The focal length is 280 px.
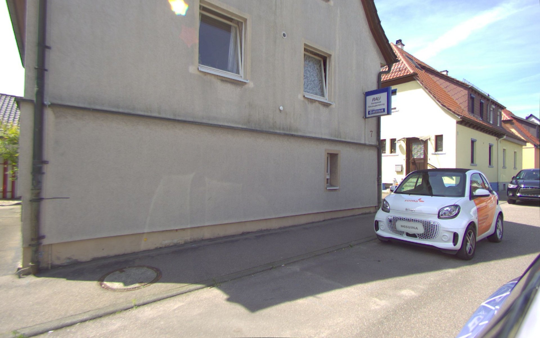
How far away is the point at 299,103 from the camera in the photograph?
6975mm

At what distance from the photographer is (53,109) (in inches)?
153

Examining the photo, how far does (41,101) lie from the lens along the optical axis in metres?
3.69

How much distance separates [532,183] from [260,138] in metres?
12.9

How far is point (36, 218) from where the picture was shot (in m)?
3.70

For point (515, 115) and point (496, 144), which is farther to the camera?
point (515, 115)

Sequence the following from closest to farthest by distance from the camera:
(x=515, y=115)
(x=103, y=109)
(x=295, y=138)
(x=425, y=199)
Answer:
1. (x=103, y=109)
2. (x=425, y=199)
3. (x=295, y=138)
4. (x=515, y=115)

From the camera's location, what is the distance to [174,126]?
16.2 ft

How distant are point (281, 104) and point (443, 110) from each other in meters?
11.8

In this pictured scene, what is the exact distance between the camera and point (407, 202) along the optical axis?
5.34 meters

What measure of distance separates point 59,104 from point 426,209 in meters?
6.05

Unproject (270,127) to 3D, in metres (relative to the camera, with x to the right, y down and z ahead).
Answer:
(0.08, -0.83, 6.36)

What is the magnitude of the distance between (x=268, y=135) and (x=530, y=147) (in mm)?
33685

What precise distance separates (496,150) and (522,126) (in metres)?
14.8

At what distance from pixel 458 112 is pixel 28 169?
52.9 feet

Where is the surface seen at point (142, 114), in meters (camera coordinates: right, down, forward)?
(-2.07, -0.83, 4.66)

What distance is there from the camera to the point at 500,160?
18.6 metres

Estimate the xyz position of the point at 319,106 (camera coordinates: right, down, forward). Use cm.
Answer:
(142, -151, 742)

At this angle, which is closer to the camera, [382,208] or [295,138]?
[382,208]

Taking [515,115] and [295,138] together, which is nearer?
[295,138]

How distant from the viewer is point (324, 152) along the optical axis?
24.4ft

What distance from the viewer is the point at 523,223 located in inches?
306

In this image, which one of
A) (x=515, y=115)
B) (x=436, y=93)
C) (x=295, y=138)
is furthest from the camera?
(x=515, y=115)
